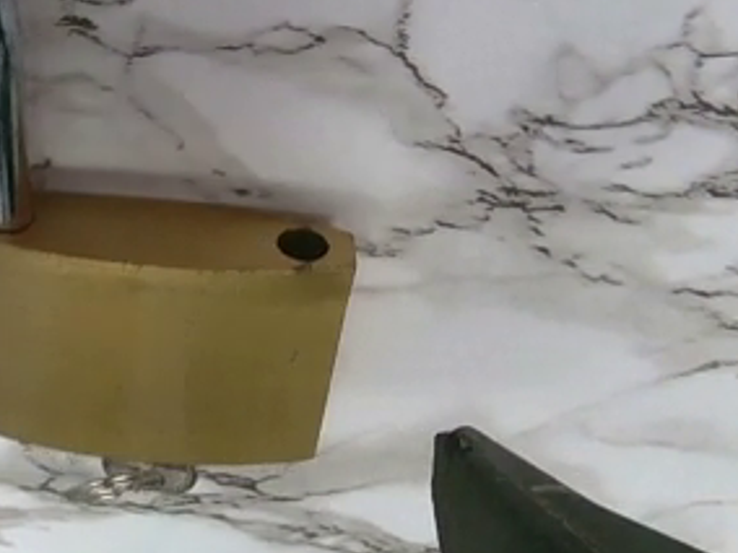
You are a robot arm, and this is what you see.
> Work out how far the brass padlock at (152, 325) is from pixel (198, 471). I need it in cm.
6.5 cm
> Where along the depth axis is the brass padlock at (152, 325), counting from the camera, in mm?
167 mm
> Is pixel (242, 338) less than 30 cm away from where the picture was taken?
Yes
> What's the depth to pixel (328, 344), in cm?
17.6 cm
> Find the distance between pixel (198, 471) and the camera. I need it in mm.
222 mm
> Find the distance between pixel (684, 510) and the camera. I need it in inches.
9.5 in
